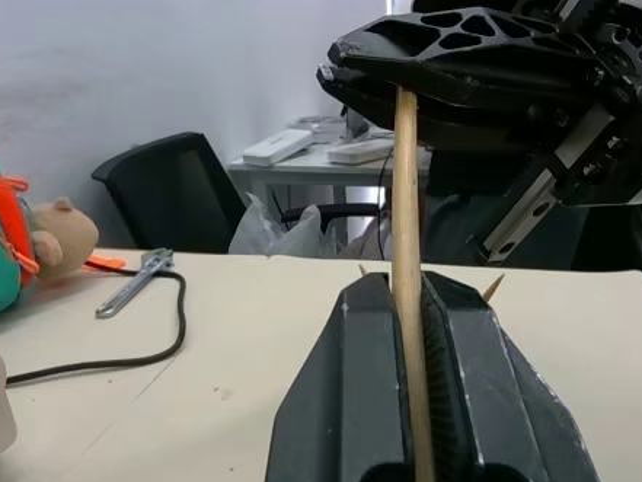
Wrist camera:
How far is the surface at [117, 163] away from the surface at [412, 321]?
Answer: Close to 949 millimetres.
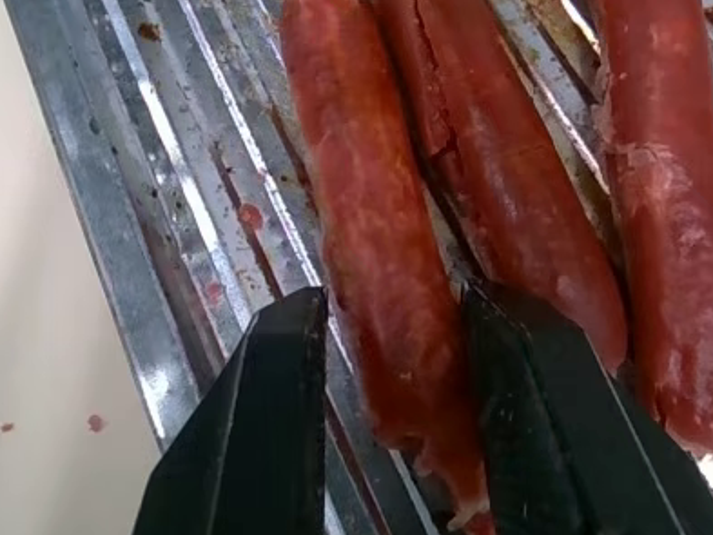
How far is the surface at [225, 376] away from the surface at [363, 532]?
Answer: Close to 46 millimetres.
